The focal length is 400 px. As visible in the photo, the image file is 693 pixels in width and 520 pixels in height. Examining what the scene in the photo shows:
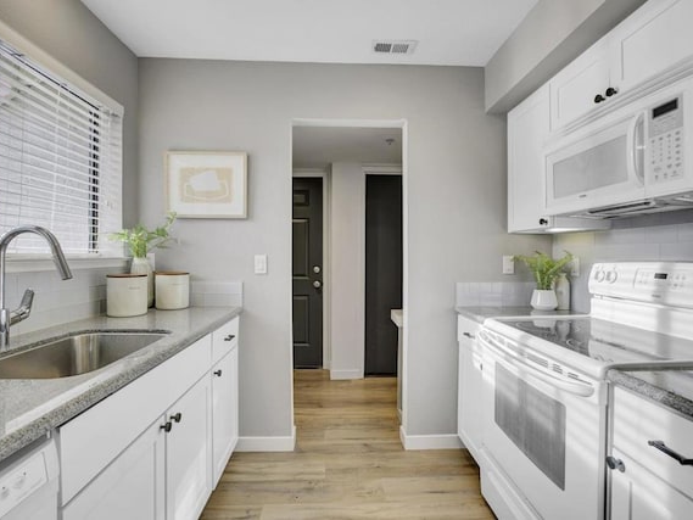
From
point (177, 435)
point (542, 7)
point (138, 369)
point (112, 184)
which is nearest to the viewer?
point (138, 369)

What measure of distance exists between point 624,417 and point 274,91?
2.26 m

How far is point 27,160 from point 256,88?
1.26 metres

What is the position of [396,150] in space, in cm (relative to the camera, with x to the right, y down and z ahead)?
(44, -97, 354)

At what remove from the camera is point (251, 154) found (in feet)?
7.82

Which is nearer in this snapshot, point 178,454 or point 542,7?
point 178,454

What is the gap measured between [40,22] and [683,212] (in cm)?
267

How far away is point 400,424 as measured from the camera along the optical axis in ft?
9.18

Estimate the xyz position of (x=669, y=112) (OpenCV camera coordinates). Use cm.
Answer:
(99, -45, 124)

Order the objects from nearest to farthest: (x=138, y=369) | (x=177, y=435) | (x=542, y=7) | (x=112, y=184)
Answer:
1. (x=138, y=369)
2. (x=177, y=435)
3. (x=542, y=7)
4. (x=112, y=184)

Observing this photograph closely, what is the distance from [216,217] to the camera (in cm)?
235

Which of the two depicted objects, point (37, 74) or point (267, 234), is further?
point (267, 234)

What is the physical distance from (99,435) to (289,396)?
1573mm

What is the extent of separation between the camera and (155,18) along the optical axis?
1.97m

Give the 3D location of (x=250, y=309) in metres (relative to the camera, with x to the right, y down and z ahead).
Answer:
(-0.58, 0.30, 2.40)

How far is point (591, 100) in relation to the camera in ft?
5.40

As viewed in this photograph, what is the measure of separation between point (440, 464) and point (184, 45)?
2764mm

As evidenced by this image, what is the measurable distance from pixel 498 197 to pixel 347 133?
124 cm

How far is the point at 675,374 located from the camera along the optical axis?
1.01 metres

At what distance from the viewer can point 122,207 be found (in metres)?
2.19

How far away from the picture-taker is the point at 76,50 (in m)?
1.80

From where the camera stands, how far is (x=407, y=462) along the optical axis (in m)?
2.31

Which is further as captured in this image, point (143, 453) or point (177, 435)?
point (177, 435)
